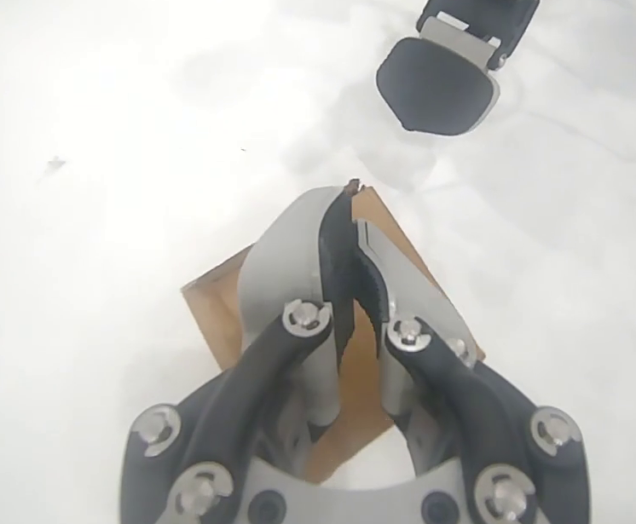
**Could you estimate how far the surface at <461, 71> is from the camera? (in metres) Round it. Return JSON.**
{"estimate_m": 0.18}

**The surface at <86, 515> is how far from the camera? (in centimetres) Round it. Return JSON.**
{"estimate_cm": 20}

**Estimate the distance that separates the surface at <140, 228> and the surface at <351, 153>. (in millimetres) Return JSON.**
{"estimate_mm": 131}

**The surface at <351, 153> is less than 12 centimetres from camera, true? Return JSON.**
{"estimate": false}

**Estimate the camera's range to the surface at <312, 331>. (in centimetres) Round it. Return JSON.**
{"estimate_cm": 8}

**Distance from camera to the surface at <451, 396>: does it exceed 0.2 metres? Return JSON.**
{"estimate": false}

